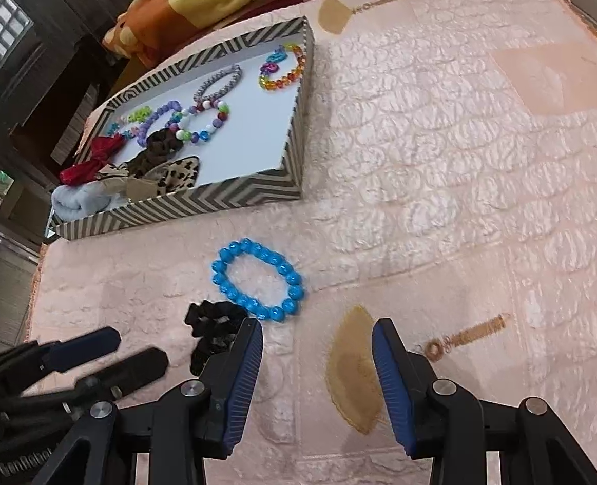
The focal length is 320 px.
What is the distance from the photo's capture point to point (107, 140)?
362 millimetres

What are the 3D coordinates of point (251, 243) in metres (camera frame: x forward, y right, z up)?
(0.219, -0.033, 0.000)

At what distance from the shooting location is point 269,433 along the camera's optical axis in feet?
0.537

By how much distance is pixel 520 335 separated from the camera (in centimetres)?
13.6

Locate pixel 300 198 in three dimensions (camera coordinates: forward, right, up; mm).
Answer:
(224, 1, 31)

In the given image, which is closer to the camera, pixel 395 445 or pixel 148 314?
pixel 395 445

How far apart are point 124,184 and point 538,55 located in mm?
429

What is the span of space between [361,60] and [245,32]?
7.00 inches

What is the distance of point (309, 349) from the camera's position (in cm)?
17.8

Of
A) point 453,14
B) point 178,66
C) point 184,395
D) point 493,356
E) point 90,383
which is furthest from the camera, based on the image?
point 178,66

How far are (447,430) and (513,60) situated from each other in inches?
12.31

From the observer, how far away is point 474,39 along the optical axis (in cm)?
23.7

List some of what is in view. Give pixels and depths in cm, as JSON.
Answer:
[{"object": "striped tray", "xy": [186, 201], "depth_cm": 23.0}]

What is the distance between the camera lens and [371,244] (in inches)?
7.50

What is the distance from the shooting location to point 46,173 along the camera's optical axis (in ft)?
1.530

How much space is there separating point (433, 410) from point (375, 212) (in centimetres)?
14.5

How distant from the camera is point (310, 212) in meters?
0.217

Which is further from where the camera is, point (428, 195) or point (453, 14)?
point (453, 14)
